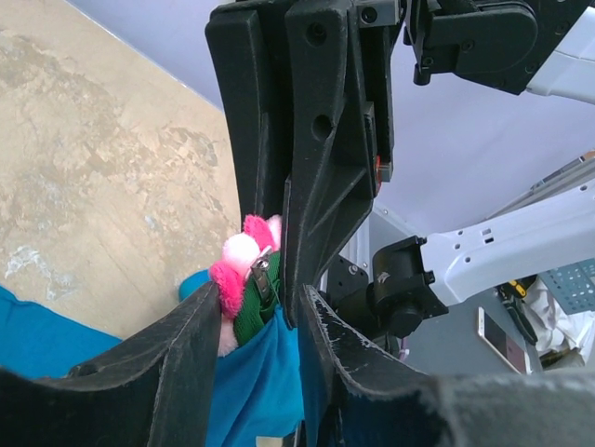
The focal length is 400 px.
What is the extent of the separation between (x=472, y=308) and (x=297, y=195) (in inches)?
28.41

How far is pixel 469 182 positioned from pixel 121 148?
565mm

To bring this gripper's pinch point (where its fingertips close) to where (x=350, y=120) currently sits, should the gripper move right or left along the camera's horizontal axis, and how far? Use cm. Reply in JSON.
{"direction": "right", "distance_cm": 3.7}

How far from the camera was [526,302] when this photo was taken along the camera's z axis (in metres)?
1.24

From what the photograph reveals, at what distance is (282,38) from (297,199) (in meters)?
0.06

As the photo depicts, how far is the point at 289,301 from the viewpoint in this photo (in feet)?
0.53

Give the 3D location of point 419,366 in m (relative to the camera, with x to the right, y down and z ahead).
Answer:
(0.175, 0.205, 0.582)

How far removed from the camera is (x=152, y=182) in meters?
0.45

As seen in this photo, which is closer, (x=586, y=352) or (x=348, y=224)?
(x=348, y=224)

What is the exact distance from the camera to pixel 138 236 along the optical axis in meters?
0.40

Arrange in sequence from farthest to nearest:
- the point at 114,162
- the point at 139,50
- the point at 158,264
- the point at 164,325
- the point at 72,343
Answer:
the point at 139,50, the point at 114,162, the point at 158,264, the point at 72,343, the point at 164,325

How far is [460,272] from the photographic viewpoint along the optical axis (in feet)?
1.33

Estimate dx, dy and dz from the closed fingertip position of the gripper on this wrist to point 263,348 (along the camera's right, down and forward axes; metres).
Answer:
(0.001, 0.023, 0.006)

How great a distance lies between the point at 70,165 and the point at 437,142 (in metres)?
0.54

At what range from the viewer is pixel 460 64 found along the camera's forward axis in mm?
222

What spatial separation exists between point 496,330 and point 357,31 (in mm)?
775

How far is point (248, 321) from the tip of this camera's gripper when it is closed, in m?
0.01

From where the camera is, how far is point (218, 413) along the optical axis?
151mm

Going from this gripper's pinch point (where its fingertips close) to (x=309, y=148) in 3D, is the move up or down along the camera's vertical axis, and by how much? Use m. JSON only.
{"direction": "up", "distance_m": 0.055}

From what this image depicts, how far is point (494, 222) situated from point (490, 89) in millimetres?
280

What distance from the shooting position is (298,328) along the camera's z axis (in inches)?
5.81

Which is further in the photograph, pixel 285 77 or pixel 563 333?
pixel 563 333

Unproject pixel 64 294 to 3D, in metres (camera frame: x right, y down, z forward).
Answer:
(-0.196, 0.060, 0.326)

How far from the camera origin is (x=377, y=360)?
3.11 inches

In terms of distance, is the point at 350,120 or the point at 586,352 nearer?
the point at 350,120

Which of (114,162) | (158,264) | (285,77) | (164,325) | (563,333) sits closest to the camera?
(164,325)

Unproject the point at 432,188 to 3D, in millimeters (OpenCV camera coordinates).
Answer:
(242, -62, 731)
